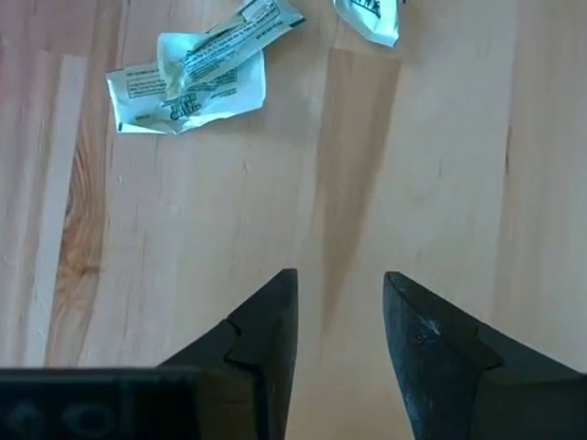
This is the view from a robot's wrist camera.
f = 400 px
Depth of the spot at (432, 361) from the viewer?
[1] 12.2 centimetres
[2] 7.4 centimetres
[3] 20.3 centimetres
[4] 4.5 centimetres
[2]
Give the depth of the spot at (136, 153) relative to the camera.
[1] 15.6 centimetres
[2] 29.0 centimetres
[1]
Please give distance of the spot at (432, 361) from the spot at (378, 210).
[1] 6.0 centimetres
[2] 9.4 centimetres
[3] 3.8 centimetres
[2]
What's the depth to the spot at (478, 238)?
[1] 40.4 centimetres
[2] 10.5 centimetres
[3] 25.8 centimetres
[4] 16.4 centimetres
[4]
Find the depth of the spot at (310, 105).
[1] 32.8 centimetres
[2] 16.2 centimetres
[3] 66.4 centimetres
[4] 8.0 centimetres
[2]
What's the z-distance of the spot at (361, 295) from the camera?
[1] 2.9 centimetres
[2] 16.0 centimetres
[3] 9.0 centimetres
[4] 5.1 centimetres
[2]
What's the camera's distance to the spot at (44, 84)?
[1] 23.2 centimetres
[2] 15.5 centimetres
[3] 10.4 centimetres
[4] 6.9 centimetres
[2]
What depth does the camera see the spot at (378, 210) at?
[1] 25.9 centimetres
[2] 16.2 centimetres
[2]
